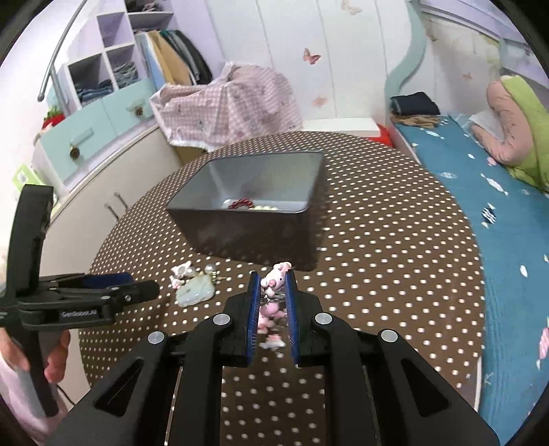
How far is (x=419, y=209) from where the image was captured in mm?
199

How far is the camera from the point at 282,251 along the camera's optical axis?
0.175 metres

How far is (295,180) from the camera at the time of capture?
9.11 inches

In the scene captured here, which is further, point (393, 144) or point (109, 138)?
point (393, 144)

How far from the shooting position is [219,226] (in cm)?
17.9

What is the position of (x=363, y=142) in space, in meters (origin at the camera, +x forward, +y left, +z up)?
(0.337, -0.168, 0.156)

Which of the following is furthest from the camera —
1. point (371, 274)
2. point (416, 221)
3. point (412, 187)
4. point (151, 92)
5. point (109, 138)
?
point (151, 92)

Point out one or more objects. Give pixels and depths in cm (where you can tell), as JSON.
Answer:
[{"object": "pink pig charm", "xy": [277, 273], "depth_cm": 13.0}, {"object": "blue sheet", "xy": [480, 223]}, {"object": "dark metal box", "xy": [240, 237], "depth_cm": 18.0}]

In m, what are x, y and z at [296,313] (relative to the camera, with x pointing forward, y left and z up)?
(0.082, -0.011, -0.035)

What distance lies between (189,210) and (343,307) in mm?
154

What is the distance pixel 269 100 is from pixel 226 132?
1.261 ft

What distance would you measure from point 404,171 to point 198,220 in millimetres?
278

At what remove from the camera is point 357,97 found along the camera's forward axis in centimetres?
122.5

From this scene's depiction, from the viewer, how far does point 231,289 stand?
0.191m

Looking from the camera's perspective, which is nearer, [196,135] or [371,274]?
[371,274]

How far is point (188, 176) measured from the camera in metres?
0.403

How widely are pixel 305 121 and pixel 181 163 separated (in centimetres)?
93.1

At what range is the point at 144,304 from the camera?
197 millimetres
